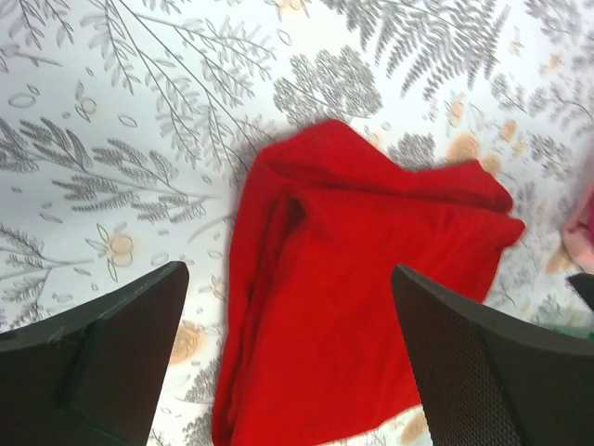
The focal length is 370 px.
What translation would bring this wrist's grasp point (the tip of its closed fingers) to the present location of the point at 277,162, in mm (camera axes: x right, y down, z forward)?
(-5, -52, 42)

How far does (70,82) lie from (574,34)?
1.240 feet

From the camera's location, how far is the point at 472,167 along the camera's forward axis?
0.287 meters

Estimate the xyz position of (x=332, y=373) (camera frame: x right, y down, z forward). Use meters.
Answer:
(0.030, 0.102, 0.252)

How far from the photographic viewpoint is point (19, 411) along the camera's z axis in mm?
61

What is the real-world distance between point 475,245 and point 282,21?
0.674 ft

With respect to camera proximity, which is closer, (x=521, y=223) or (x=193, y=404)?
(x=193, y=404)

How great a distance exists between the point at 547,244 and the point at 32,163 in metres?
0.486

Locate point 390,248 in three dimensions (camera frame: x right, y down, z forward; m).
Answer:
(0.063, 0.014, 0.229)

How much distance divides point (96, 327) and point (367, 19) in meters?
0.206

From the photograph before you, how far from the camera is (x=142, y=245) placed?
189 millimetres

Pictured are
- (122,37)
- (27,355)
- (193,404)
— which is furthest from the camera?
(193,404)

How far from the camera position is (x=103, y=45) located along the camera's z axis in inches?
5.94

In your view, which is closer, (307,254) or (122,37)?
(122,37)

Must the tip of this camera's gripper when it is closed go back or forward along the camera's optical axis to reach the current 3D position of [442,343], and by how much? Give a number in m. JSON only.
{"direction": "back", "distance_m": 0.051}

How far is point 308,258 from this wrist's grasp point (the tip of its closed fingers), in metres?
0.055

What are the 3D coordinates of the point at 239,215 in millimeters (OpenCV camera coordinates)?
(-27, -6, 200)

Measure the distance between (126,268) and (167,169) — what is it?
57 millimetres

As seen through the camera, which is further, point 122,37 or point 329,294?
point 329,294

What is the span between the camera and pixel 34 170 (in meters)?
0.155

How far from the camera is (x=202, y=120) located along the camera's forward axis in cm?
18.1

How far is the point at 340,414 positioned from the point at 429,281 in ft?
0.630

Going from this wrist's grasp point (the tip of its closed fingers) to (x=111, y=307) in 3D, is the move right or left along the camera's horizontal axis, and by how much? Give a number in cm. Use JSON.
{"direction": "left", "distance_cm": 4.5}

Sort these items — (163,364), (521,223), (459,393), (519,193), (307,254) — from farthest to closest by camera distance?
(519,193)
(521,223)
(307,254)
(163,364)
(459,393)

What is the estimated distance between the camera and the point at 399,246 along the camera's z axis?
232mm

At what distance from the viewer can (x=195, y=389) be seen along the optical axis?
0.240 m

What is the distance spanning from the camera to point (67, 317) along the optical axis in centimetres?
8.7
